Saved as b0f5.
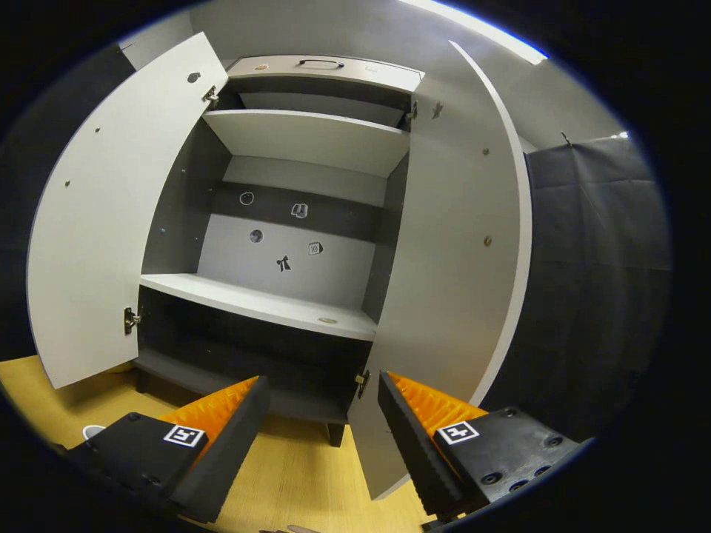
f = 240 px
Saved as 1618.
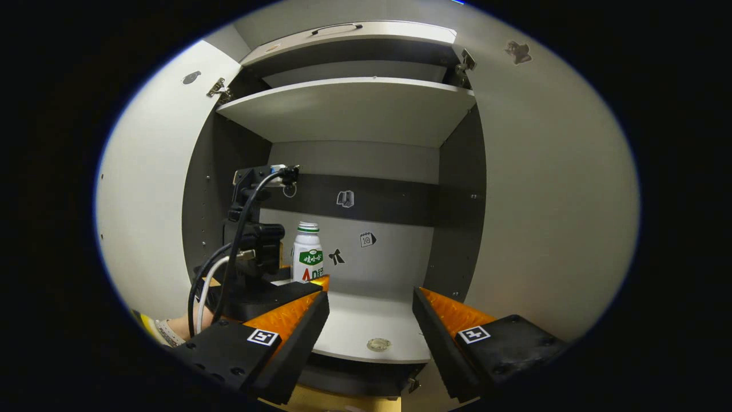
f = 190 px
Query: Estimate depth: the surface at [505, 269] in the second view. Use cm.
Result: 10.8cm
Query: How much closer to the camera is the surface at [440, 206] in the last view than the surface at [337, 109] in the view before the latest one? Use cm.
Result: 15.3cm
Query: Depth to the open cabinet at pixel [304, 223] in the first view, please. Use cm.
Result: 61.0cm
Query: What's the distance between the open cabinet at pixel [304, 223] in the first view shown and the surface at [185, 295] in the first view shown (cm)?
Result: 37.5cm
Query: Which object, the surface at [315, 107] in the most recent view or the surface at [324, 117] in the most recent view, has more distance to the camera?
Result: The surface at [324, 117] in the most recent view
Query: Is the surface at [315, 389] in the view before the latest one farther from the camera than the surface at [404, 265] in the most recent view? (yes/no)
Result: Yes
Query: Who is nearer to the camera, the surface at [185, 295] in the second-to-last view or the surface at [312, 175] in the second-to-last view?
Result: The surface at [185, 295] in the second-to-last view
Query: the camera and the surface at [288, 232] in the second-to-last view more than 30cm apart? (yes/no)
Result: Yes
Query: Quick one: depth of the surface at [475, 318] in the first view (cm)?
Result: 16.6cm
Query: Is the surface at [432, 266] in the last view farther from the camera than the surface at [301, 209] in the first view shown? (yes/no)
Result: No
